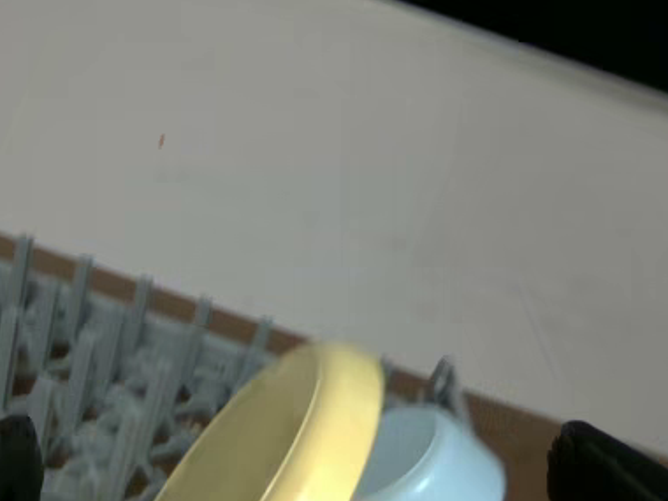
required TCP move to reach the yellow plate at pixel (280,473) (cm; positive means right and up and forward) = (-1, -9, 8)
